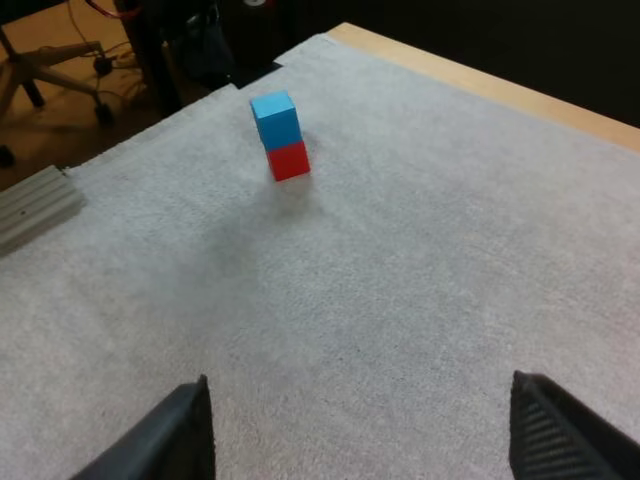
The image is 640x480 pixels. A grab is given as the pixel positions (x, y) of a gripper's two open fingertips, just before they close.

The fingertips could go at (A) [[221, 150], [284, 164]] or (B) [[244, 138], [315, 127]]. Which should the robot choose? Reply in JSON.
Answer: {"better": "B", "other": "misses"}

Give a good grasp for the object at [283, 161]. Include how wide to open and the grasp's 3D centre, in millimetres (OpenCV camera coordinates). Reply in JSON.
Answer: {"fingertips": [[249, 136], [306, 121]], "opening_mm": 60, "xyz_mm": [-50, -123, 621]}

